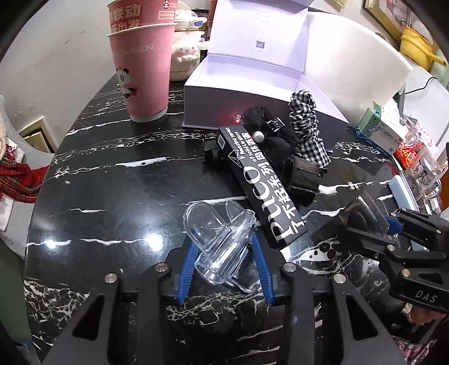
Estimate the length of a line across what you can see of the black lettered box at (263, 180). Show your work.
Real size ≈ 2.9 cm
Edge pixels: (245, 191), (275, 174)
Size in the image = √((275 - 245)² + (191 - 174)²) = 34 px
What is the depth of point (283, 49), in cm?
27.7
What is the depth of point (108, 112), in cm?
22.2
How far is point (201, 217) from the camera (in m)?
0.13
